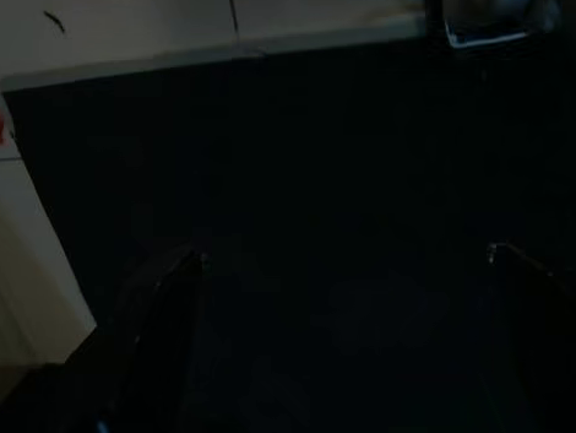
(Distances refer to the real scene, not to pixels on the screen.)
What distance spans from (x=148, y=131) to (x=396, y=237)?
0.24m

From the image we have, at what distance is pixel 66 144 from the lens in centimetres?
48.7

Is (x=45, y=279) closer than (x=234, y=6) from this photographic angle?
No

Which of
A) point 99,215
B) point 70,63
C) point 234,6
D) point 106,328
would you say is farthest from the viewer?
point 99,215

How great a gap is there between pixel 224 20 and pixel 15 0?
0.626 feet

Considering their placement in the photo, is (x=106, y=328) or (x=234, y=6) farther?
(x=234, y=6)

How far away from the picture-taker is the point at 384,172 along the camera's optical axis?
0.42 meters

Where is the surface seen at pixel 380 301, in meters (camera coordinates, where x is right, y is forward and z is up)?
(0.089, 0.481, -0.081)

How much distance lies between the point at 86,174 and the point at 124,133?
0.07 metres

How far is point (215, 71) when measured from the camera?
1.373 feet

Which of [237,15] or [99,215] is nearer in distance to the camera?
[237,15]

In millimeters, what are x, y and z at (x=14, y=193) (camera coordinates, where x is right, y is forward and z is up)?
(-284, 533, 25)

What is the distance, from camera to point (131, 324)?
0.07 m

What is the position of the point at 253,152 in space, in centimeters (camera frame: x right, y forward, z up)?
(-3.0, 44.3, 5.6)

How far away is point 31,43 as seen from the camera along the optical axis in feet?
1.48

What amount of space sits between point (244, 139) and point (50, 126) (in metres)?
0.19

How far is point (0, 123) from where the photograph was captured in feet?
1.63

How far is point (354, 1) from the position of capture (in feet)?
1.21

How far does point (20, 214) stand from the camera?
543 mm

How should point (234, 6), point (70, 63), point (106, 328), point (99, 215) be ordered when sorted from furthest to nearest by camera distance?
point (99, 215) → point (70, 63) → point (234, 6) → point (106, 328)

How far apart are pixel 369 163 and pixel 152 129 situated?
0.648ft

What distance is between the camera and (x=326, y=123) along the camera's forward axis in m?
0.41

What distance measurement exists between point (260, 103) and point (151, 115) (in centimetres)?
10.3
